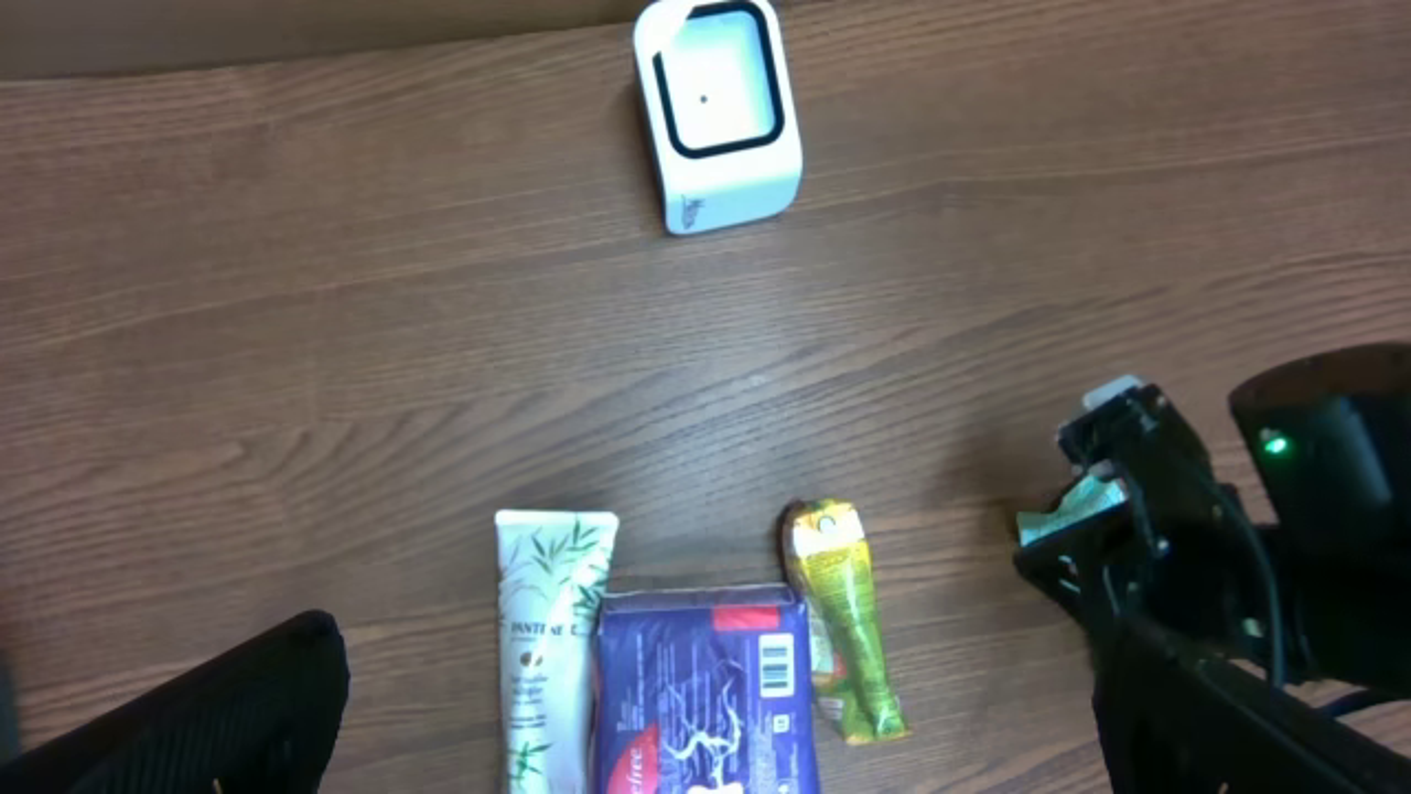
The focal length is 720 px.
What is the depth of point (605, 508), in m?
0.455
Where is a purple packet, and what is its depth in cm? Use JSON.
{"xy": [702, 649], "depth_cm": 39.2}
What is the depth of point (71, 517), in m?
0.423
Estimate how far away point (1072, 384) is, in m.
0.500
